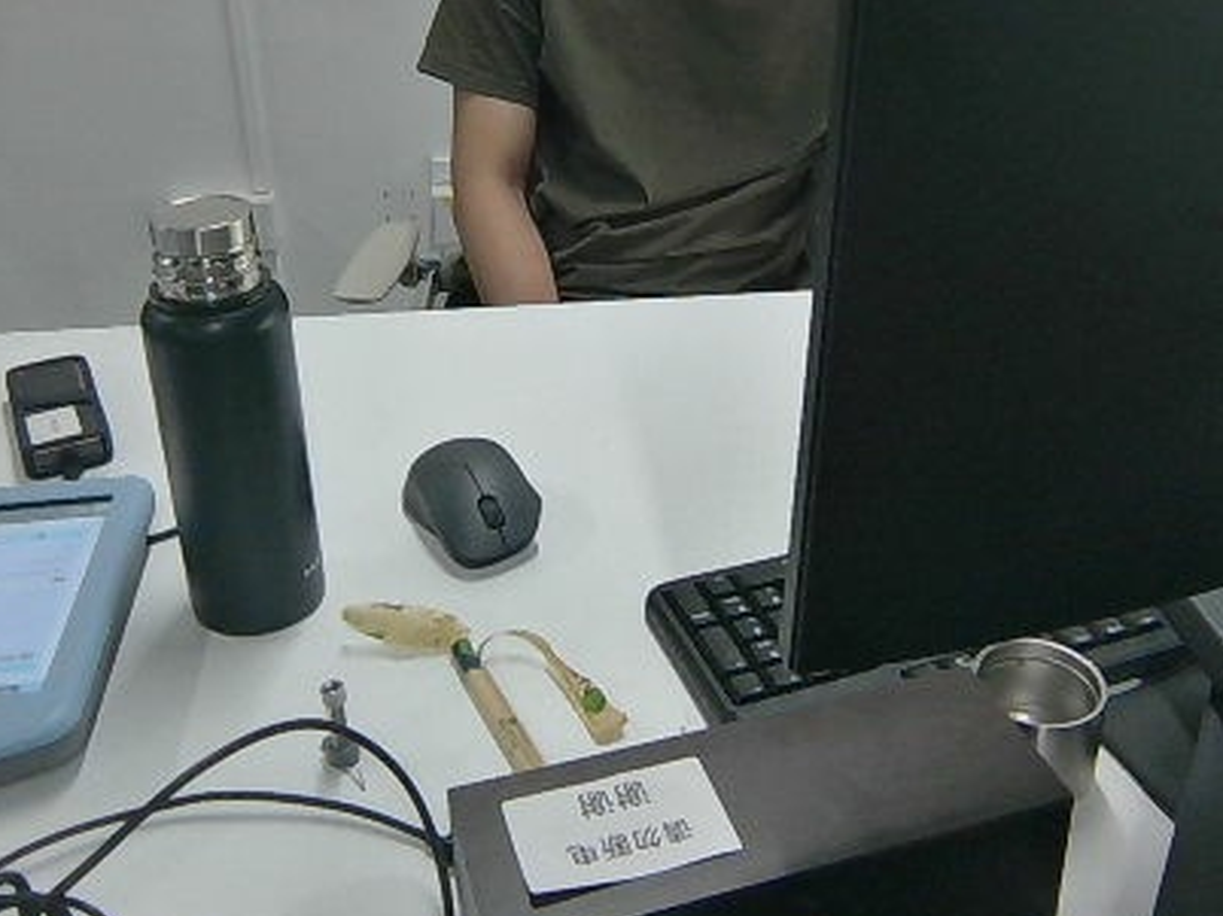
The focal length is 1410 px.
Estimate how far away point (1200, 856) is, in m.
0.541
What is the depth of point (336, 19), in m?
2.203
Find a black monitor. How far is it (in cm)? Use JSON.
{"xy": [1212, 65], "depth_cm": 42.5}
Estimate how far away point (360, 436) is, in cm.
90.9
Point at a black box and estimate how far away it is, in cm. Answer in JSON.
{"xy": [895, 811], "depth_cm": 52.9}
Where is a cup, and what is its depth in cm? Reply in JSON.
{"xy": [1051, 689], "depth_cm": 63.1}
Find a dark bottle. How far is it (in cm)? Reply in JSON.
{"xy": [220, 311], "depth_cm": 66.7}
